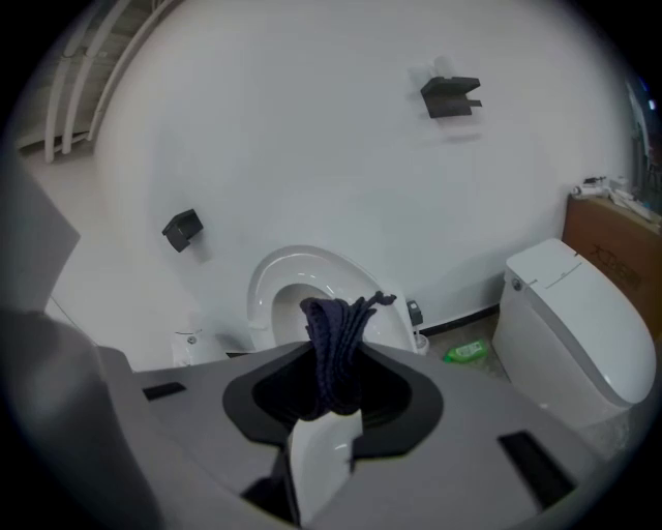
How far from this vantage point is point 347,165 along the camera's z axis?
17.28 inches

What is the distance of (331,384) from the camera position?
3.27 inches

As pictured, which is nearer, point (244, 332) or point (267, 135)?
point (267, 135)

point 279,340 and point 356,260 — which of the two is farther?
point 356,260

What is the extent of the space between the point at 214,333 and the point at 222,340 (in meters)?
0.084

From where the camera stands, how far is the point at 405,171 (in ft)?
1.401

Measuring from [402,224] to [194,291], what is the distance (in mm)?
1200

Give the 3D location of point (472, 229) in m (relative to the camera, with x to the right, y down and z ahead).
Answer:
(0.538, -0.144, 0.483)

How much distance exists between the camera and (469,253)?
1.744 feet

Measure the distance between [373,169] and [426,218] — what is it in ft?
0.824

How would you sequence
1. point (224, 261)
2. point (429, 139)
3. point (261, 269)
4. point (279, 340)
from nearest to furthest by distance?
point (261, 269) < point (279, 340) < point (429, 139) < point (224, 261)

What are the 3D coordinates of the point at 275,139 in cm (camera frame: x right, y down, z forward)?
(-19.0, -41.3, 40.7)

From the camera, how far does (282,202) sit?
1.678ft

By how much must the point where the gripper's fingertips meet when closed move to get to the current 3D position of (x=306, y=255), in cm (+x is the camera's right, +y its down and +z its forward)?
(-3.9, -7.1, 15.2)

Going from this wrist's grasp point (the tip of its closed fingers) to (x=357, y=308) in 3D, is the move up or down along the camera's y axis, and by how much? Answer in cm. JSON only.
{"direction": "up", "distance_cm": 2.6}

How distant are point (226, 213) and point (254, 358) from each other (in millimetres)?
672

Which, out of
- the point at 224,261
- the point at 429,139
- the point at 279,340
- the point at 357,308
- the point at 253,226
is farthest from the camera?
the point at 224,261

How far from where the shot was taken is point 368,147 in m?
0.406

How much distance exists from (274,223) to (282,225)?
0.110 feet

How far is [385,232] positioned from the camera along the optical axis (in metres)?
0.535

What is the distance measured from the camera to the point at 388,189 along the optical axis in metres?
0.464

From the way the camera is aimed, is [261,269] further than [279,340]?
No

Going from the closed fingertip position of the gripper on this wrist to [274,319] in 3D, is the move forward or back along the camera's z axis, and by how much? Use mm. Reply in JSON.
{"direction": "forward", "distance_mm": 197}

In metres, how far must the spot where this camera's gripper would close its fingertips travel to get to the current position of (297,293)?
0.201

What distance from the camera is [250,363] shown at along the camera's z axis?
0.062 meters

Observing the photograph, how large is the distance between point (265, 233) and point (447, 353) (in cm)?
105.1

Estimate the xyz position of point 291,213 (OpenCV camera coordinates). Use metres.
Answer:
(-0.154, -0.187, 0.531)
